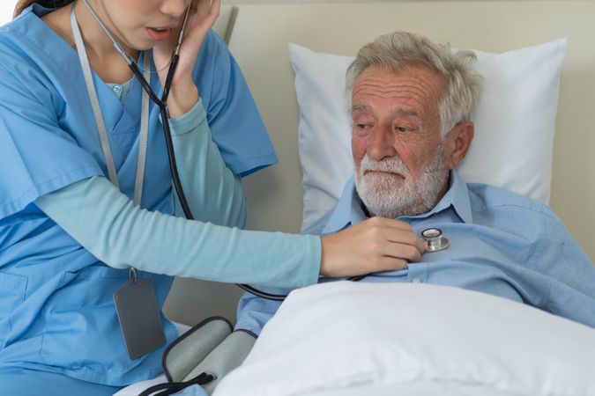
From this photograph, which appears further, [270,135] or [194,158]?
[270,135]

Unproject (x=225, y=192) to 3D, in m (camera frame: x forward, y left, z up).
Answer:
(1.66, 0.15, 0.01)

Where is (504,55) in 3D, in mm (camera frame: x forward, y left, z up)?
(1750, -458, 316)

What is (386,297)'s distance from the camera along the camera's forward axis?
110cm

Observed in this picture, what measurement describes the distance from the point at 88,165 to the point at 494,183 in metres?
0.86

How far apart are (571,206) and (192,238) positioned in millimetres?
884

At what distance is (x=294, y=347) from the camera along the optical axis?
1055 millimetres

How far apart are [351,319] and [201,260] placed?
387mm

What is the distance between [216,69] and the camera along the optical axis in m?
1.69

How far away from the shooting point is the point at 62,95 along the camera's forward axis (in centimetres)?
141

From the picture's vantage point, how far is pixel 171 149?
1.50 m

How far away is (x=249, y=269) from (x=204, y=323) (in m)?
0.24

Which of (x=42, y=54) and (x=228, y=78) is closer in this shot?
(x=42, y=54)

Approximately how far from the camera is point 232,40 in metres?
2.01

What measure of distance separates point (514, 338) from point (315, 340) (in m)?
0.26

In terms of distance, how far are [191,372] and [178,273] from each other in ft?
0.63

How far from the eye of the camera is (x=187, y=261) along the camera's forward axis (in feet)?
4.43

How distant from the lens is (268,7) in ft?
6.57

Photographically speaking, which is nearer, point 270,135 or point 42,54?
point 42,54

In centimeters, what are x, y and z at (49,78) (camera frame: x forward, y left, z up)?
(141, 44, 21)

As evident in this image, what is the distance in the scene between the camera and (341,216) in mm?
1641
